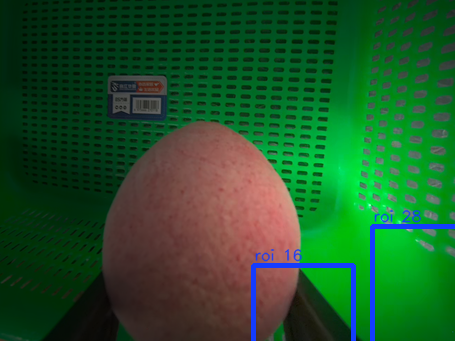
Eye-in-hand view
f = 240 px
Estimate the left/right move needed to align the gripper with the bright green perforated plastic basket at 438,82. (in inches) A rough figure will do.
right: 4

